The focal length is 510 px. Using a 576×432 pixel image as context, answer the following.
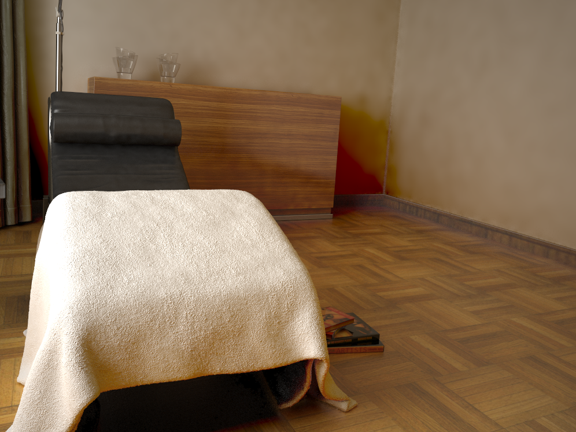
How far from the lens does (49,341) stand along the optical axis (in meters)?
1.07

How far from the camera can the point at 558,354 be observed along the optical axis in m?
1.83

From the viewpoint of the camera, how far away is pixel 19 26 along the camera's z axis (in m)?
2.82

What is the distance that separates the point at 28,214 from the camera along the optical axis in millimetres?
3038

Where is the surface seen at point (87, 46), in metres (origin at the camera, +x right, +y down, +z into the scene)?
(-1.29, -1.09, 3.21)

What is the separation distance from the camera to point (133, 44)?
3.32 meters

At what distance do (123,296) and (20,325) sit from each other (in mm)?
877

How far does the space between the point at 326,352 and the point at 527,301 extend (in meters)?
1.47

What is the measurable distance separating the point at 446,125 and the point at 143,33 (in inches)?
89.6

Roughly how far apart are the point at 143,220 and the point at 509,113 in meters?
2.74

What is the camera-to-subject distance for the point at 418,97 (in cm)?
404

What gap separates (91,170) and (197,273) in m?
1.19

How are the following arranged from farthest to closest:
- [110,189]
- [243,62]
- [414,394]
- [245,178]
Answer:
[243,62] → [245,178] → [110,189] → [414,394]

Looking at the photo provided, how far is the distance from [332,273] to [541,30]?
200 centimetres

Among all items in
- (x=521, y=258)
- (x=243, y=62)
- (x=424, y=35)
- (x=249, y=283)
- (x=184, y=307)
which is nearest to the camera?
(x=184, y=307)

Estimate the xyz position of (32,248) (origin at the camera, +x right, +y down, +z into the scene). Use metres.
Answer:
(-1.30, 0.16, 2.61)

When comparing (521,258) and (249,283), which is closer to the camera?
(249,283)

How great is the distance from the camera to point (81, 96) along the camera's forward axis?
7.80ft

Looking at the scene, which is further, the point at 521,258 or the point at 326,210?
the point at 326,210

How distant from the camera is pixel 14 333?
67.3 inches

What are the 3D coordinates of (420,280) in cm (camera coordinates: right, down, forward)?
(64, 31, 252)

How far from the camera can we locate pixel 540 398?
1.54 m
